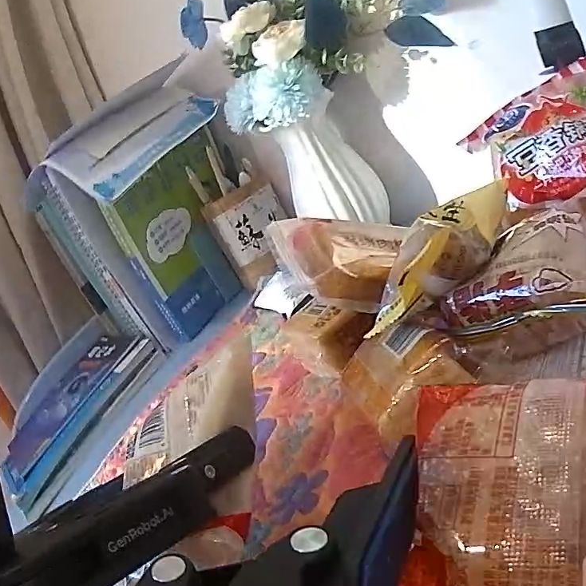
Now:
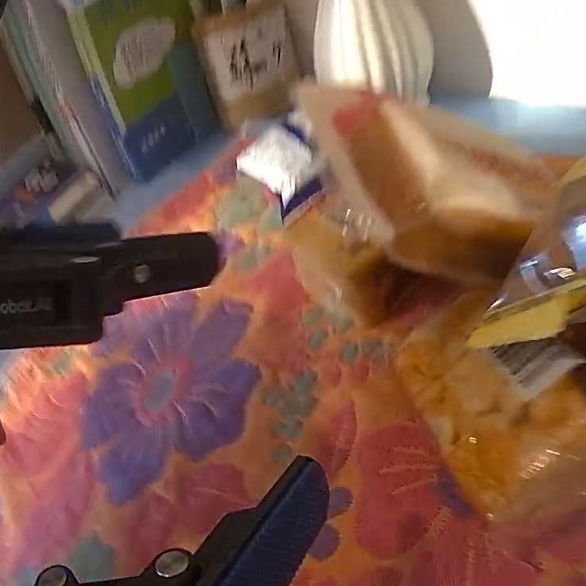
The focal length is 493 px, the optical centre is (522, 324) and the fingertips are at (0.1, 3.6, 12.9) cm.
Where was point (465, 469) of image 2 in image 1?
[371, 411]
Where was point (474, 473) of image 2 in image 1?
[375, 411]
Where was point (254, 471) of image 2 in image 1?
[268, 479]
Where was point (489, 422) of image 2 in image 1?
[383, 381]
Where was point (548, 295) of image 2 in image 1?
[398, 296]
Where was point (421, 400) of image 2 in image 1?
[354, 388]
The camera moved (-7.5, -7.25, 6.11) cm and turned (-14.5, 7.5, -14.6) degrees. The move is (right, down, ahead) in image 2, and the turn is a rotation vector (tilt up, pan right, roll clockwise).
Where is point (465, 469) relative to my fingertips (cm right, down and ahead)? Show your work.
Same point in image 1: (371, 411)
Lens distortion: small
Without the rotation = (371, 411) rotated by (14.5, -7.5, 14.6) degrees = (296, 236)
Shift in y = 236 - 469 = -233 px
Pixels from centre = 236 - 324 = -88 px
Depth = (focal length * move down - pixels from centre * move ahead) / shift = (493 * (-7.25) - (-88) * 6.11) / (-233) = (-3574.25 - (-537.68)) / (-233) = -3036.57 / (-233) = 13.0 cm
Right of the camera ~ -1.6 cm
Down from the camera ~ 4.0 cm
Offset = (right, down, depth) - fingertips = (-1.6, 4.0, 13.0) - (0.1, 3.6, 12.9) = (-1.7, 0.4, 0.1) cm
Between the fingers? yes
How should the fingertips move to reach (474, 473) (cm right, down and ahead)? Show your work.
Same point in image 1: (375, 411)
Lens distortion: small
Without the rotation = (375, 411) rotated by (14.5, -7.5, 14.6) degrees = (300, 237)
Shift in y = 237 - 473 = -236 px
Pixels from centre = 237 - 324 = -87 px
Depth = (focal length * move down - pixels from centre * move ahead) / shift = (493 * (-7.25) - (-87) * 6.11) / (-236) = (-3574.25 - (-531.57)) / (-236) = -3042.68 / (-236) = 12.9 cm
Right of the camera ~ -1.3 cm
Down from the camera ~ 4.1 cm
Offset = (right, down, depth) - fingertips = (-1.3, 4.1, 12.9) - (0.1, 3.6, 12.9) = (-1.4, 0.5, 0.0) cm
Between the fingers? yes
